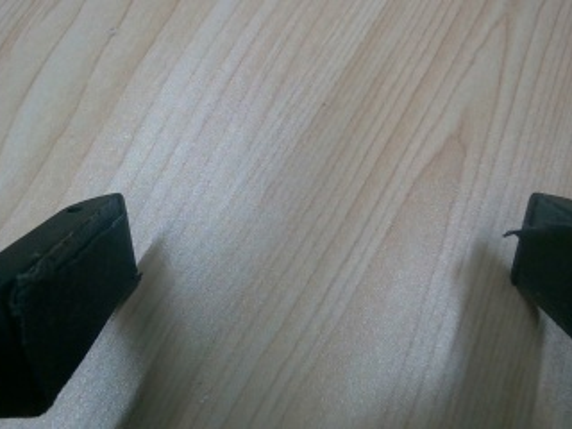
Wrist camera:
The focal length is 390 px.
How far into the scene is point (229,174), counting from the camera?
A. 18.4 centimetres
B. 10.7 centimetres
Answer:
B.
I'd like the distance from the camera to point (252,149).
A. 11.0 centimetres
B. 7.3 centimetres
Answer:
A.
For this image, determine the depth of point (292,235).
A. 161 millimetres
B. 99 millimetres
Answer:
B.
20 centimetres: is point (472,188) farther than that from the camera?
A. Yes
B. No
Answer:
B.
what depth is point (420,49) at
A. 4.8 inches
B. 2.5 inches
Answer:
A.
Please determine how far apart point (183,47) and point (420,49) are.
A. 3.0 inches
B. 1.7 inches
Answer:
A.
